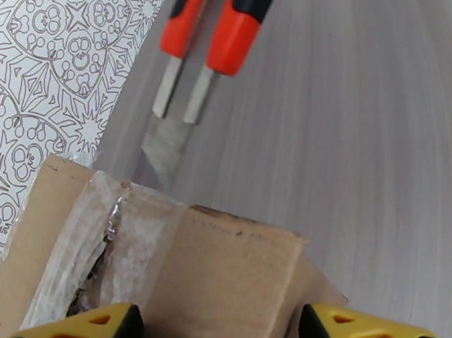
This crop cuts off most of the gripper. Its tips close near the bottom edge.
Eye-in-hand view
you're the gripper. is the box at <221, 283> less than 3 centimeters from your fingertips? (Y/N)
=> Y
